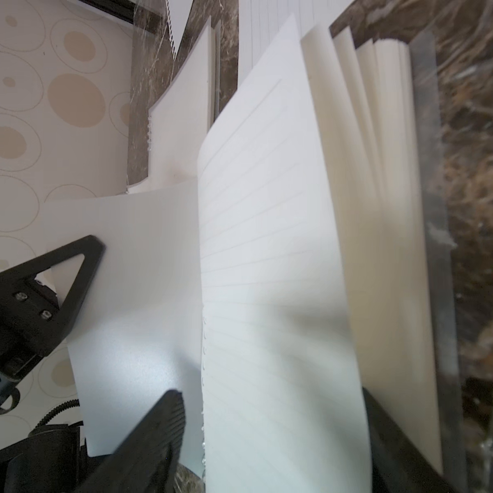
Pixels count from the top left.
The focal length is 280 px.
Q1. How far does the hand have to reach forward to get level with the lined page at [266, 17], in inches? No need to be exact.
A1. I'd say 5 inches.

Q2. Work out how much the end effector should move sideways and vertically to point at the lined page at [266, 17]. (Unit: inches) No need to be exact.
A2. The move is 0 inches left and 5 inches up.

